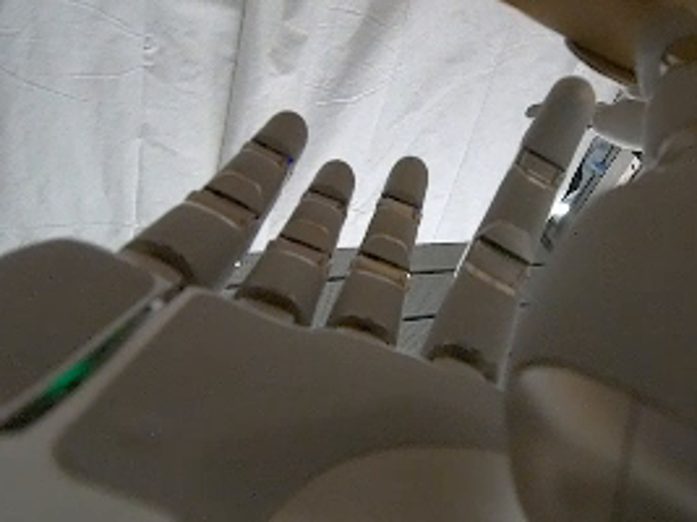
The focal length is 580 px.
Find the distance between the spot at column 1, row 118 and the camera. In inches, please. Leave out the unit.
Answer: 32.4
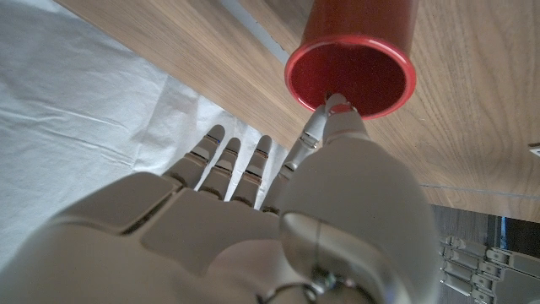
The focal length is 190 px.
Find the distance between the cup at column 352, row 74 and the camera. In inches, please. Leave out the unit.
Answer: 7.2
